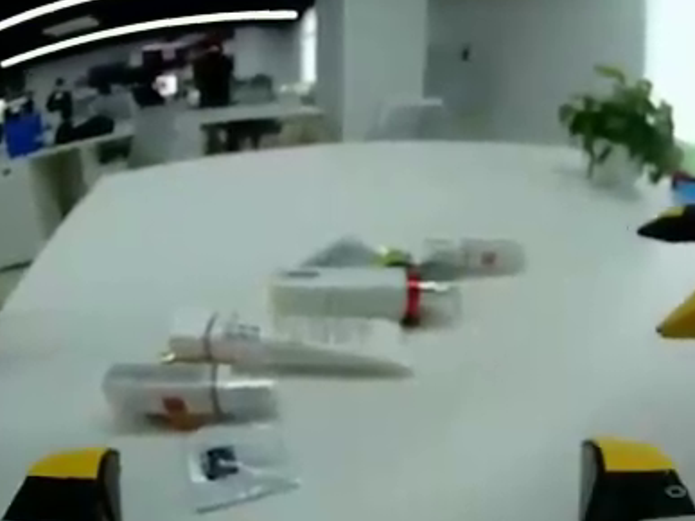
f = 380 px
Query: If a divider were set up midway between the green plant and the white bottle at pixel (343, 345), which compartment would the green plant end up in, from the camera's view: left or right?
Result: right
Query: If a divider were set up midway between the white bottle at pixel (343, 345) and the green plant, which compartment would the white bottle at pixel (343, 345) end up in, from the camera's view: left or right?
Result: left
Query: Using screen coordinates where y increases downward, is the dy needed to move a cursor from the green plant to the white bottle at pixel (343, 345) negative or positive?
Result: positive
